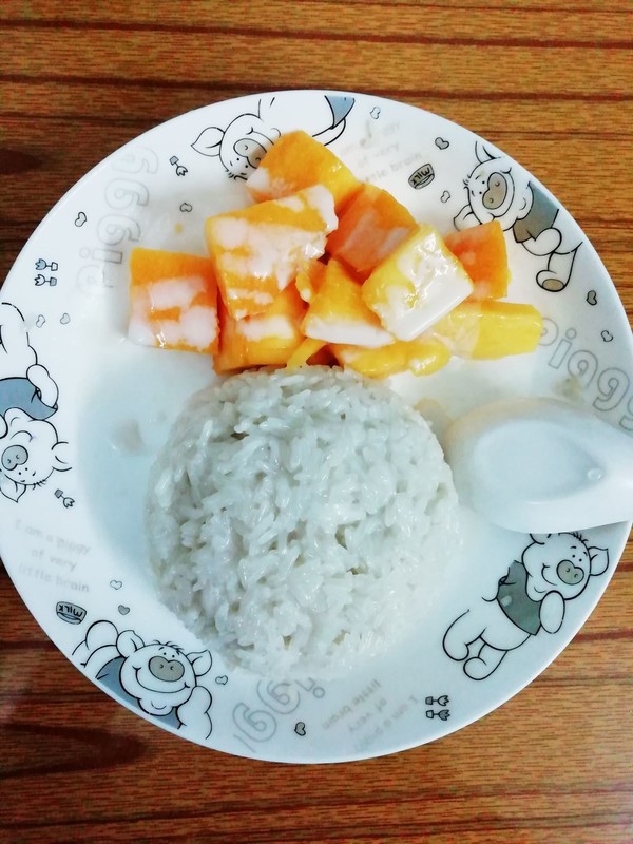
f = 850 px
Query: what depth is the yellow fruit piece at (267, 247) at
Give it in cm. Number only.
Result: 27.2
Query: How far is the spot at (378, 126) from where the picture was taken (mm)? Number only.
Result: 281
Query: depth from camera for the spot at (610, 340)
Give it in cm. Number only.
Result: 28.6
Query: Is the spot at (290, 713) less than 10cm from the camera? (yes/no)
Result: No.
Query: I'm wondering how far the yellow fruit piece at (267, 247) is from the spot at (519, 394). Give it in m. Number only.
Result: 0.101
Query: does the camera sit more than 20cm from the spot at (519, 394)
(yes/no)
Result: Yes.
